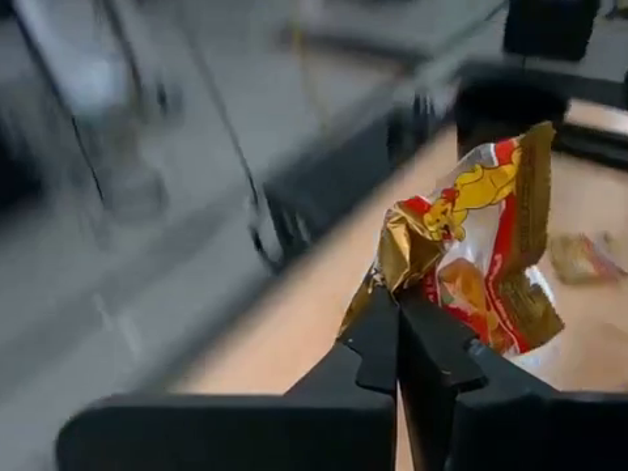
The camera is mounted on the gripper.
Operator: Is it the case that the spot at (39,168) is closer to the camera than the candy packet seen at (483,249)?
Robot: No
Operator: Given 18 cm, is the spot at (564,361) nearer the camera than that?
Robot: No
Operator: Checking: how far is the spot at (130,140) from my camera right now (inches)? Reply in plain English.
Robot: In camera coordinates, the spot at (130,140) has a depth of 106.6 in.
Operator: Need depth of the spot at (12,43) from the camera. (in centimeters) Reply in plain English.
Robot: The distance from the camera to the spot at (12,43) is 278.0 cm.
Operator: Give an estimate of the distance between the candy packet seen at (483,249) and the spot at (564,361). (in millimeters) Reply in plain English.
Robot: The direct distance between the candy packet seen at (483,249) and the spot at (564,361) works out to 362 mm.
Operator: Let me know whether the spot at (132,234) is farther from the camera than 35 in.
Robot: Yes
